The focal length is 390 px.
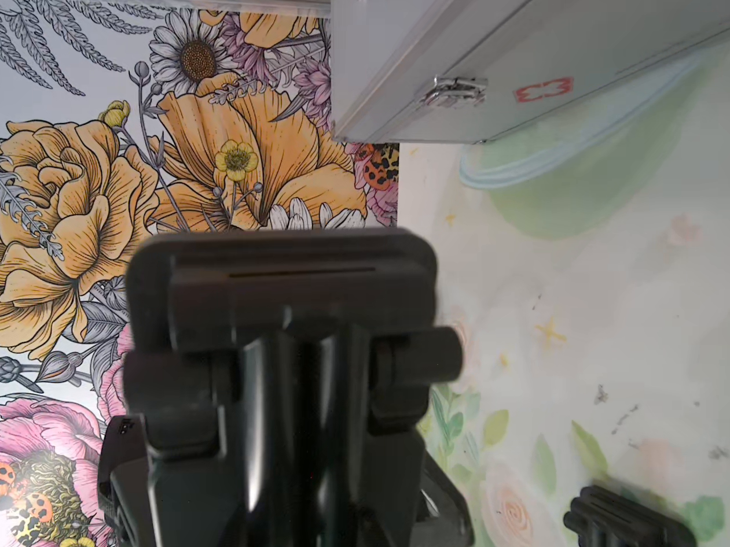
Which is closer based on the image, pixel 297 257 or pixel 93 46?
pixel 297 257

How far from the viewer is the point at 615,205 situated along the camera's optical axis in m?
0.297

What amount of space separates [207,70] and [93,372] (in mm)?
482

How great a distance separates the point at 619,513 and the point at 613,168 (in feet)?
0.699

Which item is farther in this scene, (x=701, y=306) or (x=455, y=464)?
(x=455, y=464)

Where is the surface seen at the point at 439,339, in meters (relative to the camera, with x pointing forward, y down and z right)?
(0.085, 0.013, 0.015)

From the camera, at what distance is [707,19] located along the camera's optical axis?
0.215 meters

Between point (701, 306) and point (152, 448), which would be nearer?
point (152, 448)

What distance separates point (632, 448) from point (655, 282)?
4.10 inches

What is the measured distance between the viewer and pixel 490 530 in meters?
0.421

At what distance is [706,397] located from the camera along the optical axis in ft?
0.812

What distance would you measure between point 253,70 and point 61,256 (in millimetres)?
399

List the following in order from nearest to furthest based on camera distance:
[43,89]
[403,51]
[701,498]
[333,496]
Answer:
[333,496] → [403,51] → [701,498] → [43,89]

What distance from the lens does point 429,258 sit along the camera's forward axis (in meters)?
0.084

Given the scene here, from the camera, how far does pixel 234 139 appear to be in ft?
1.950

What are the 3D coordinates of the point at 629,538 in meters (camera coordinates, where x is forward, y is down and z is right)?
(0.258, 0.152, 0.158)

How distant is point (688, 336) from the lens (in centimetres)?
25.6

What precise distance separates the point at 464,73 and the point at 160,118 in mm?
493

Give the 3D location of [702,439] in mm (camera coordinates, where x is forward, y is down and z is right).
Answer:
(249, 89, 186)

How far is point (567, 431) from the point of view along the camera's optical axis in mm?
334

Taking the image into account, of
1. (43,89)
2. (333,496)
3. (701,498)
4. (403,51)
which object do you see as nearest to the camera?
(333,496)

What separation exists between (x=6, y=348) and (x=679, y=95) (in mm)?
808

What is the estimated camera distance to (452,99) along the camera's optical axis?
0.269 metres
